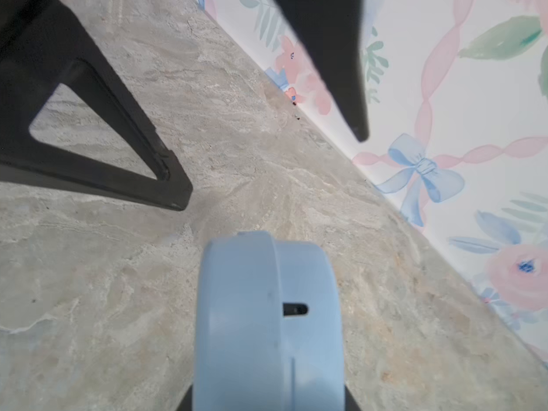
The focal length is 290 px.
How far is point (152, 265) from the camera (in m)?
0.286
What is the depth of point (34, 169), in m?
0.090
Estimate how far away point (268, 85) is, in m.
0.536
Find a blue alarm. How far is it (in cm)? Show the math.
Location: (267, 335)
Opposite edges: (194, 363), (343, 363)
Apparent span = 343 - 194 = 149 px
Actual span ≈ 3.8 cm
Distance from the camera = focal length * actual span / apparent span = 290 * 3.8 / 149 = 7.4 cm
